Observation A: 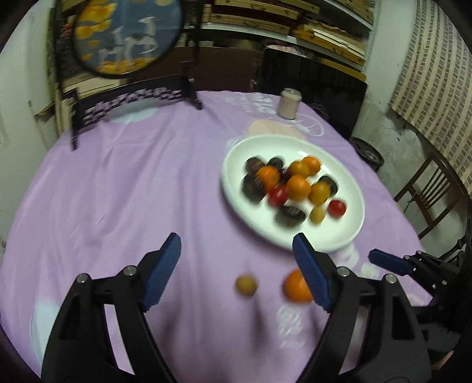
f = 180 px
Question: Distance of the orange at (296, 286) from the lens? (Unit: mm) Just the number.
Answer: 168

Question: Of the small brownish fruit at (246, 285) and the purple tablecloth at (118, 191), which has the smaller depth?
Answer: small brownish fruit

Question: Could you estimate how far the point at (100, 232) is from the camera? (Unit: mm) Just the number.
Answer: 192

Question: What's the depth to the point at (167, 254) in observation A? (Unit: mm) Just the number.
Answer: 94

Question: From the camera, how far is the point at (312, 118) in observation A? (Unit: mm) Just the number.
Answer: 552

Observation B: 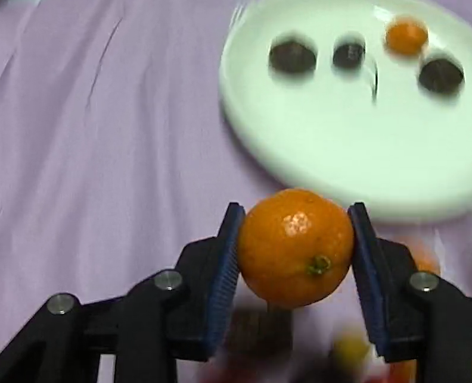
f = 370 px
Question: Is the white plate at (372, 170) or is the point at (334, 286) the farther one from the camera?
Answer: white plate at (372, 170)

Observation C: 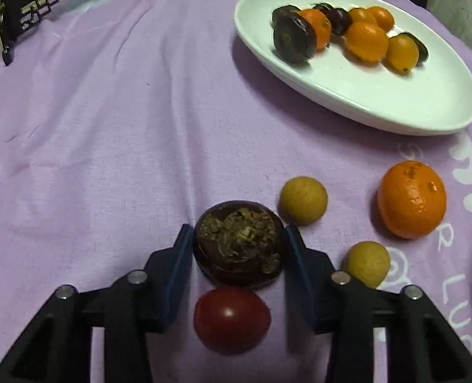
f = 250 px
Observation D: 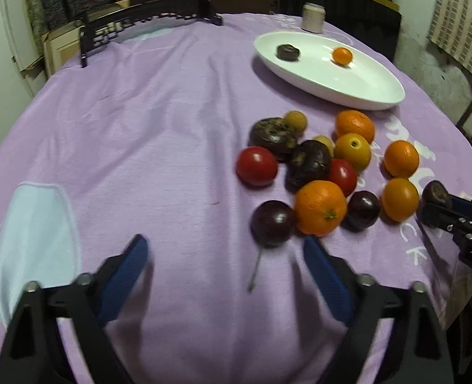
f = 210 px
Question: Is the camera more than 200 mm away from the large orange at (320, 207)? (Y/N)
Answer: N

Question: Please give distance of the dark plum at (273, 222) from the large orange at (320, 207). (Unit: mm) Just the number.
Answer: 31

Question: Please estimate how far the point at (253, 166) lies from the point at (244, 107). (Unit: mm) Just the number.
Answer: 100

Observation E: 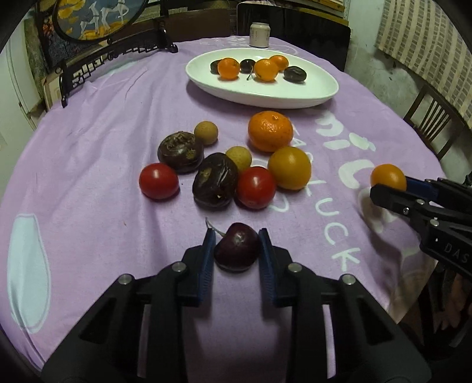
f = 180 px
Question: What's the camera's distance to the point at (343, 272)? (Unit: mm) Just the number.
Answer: 108

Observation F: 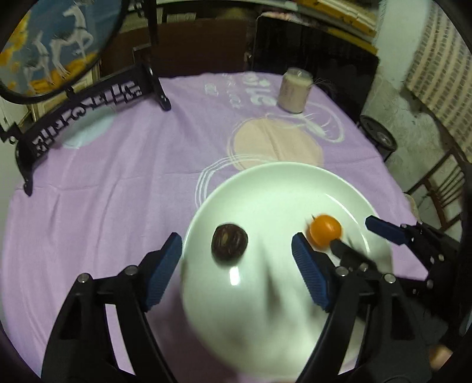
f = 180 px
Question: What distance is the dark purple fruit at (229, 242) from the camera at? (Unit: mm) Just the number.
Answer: 171

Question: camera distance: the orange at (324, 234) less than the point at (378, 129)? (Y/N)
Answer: Y

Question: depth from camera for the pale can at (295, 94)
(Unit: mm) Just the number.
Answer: 321

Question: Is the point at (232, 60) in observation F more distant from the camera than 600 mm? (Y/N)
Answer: Y

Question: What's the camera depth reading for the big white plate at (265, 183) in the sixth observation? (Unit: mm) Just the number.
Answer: 219

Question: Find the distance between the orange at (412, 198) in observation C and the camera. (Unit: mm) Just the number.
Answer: 105

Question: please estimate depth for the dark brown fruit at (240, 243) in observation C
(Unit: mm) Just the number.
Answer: 104

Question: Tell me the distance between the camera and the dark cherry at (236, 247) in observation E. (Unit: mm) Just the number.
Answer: 104

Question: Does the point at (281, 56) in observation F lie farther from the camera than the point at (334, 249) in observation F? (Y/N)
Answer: Y

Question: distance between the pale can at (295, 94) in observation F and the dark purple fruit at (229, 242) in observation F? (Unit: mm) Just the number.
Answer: 314

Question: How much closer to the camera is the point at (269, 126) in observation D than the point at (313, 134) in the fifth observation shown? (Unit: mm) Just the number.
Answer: 27

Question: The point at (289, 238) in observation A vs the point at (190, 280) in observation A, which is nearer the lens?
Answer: point at (190, 280) in observation A

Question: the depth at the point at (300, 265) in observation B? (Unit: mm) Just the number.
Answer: 105

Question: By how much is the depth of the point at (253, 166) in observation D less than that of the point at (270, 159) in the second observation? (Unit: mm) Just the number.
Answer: 70

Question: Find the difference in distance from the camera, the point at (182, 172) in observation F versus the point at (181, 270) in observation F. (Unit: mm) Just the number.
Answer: 100

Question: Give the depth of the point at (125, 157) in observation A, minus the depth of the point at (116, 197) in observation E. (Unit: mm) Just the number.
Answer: 163

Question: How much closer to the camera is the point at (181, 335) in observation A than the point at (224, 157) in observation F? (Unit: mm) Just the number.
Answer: 132

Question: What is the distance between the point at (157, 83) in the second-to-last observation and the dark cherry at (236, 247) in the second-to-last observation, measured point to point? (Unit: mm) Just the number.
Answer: 314

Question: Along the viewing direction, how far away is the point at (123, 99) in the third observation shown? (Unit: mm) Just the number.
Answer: 172

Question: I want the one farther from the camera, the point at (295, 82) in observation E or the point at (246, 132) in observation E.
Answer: point at (295, 82) in observation E

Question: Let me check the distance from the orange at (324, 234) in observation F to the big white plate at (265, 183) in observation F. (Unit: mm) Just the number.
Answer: 93

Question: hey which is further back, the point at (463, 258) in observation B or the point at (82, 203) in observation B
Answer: point at (82, 203) in observation B

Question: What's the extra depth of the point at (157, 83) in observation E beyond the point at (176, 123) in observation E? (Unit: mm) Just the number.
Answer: 69

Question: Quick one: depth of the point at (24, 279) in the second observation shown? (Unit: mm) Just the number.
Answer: 217

